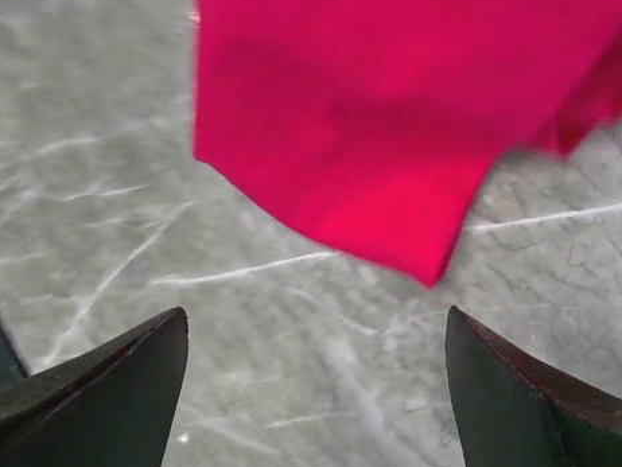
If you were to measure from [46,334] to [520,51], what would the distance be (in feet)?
0.920

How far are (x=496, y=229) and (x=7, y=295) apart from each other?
0.272m

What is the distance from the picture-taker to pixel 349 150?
0.213 m

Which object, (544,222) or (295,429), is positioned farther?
(295,429)

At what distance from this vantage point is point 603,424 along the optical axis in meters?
0.067

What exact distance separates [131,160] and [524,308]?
20.1cm

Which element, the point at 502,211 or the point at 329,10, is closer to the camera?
the point at 329,10

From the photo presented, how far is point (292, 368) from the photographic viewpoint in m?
0.250

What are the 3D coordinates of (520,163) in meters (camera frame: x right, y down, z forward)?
(0.084, -0.028, 0.209)

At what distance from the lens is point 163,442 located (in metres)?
0.128

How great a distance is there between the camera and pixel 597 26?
5.79 inches

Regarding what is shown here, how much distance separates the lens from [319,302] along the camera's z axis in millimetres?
243

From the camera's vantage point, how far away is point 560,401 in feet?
0.261

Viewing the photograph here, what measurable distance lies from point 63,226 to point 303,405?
0.532ft

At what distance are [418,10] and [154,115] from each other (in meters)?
0.149

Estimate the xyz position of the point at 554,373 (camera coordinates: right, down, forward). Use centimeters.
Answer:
(4.5, 2.6, 9.4)

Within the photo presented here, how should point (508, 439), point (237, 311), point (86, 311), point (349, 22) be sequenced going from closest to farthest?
point (508, 439), point (349, 22), point (237, 311), point (86, 311)

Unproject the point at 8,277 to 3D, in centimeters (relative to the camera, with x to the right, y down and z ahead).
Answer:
(-17.4, 2.6, 30.9)

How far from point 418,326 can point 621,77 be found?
0.123 metres

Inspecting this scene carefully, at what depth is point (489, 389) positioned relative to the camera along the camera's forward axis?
0.338 ft

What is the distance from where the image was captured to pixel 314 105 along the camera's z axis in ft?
0.671

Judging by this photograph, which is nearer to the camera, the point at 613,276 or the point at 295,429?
the point at 613,276

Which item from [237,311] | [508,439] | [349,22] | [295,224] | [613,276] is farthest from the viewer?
[237,311]
